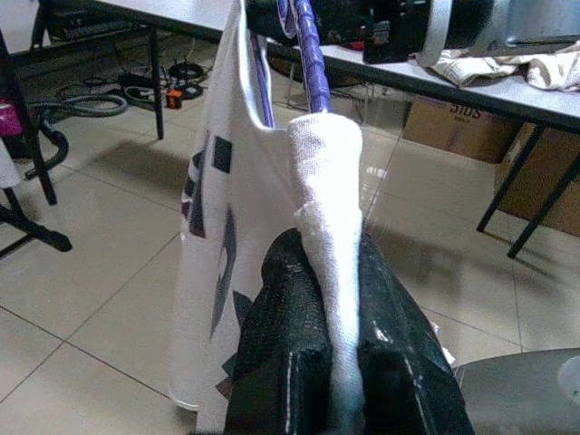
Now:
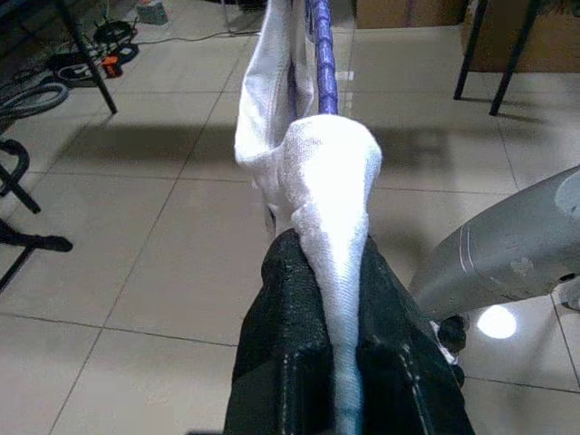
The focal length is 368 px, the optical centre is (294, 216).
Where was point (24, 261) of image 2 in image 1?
[19, 247]
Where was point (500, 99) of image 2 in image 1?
[521, 244]
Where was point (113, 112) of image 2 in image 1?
[159, 138]
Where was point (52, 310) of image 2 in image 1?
[23, 305]
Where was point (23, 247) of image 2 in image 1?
[24, 233]
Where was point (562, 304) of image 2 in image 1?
out of view
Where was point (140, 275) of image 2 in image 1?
[124, 299]
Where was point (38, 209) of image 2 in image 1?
[54, 202]
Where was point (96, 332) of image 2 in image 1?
[57, 343]
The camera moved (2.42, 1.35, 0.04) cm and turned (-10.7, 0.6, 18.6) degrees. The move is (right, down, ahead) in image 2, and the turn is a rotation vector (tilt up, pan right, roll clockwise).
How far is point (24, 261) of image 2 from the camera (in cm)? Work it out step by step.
Match in image 1: (19, 247)
Lens distortion: small
Corrected for the turn = (19, 247) rotated by (10.7, -0.6, -18.6) degrees = (32, 265)
Disparity in x = 32 - 24 = 8 px, too small to triangulate
Estimated depth ≈ 106.9 cm
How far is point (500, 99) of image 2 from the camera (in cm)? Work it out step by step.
Match in image 1: (521, 244)
Lens distortion: small
Corrected for the turn = (521, 244) rotated by (10.7, -0.6, -18.6) degrees = (507, 102)
Disparity in x = 507 - 500 = 7 px, too small to triangulate
Estimated depth ≈ 133.1 cm
